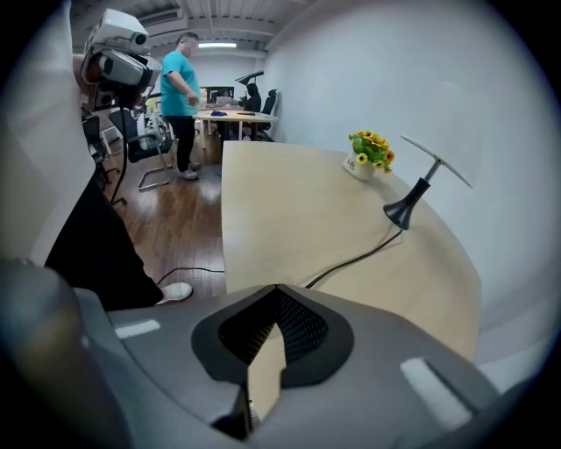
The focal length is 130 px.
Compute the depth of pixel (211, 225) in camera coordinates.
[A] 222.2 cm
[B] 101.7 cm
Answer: [B] 101.7 cm
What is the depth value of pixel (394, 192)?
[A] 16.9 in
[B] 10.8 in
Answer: [A] 16.9 in
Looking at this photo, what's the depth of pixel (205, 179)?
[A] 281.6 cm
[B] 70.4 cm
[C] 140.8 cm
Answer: [C] 140.8 cm
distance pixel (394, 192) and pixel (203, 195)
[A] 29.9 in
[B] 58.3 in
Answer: [B] 58.3 in
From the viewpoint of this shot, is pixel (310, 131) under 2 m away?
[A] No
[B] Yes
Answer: [B] Yes
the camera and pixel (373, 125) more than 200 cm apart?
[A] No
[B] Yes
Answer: [A] No
